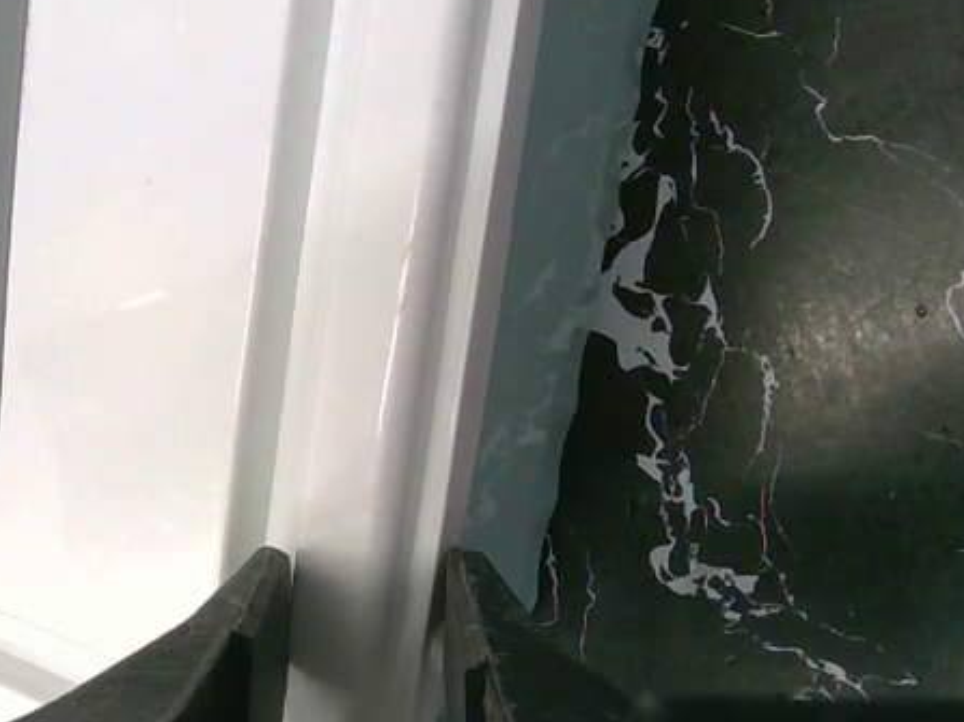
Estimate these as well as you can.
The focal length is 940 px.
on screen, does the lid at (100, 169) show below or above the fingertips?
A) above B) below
A
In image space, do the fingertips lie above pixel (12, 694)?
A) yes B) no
A
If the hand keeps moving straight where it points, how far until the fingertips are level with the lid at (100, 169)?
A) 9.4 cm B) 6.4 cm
B
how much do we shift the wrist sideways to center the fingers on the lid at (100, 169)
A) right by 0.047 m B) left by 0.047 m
B
